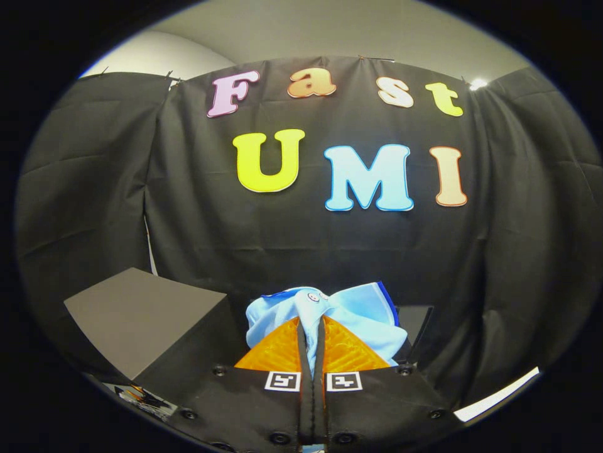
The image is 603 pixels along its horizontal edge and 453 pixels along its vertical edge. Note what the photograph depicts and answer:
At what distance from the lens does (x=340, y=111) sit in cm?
73.9

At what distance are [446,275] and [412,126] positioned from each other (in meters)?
0.764

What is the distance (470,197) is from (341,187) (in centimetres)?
58.4

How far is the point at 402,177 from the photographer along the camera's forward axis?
2.339 ft

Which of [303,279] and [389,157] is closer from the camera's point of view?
[389,157]

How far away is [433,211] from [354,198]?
1.092 ft

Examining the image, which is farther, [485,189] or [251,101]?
[251,101]

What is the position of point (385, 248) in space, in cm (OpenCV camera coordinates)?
(33.5, 9.7, 76.5)

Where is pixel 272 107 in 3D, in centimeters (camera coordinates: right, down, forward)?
(-14.4, -62.5, 79.2)

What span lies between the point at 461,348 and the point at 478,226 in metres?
0.739

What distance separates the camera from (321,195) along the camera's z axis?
0.806m

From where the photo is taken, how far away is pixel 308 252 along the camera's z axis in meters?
0.849

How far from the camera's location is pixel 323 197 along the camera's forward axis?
2.641ft

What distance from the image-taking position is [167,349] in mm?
197

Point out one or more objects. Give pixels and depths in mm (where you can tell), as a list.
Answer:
- light blue garment (348, 318)
- dark box (144, 318)
- dark flat panel (416, 321)
- black cloth wall (285, 251): 870 mm

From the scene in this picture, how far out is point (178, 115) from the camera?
78.0 cm

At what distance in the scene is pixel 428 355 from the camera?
0.802 m
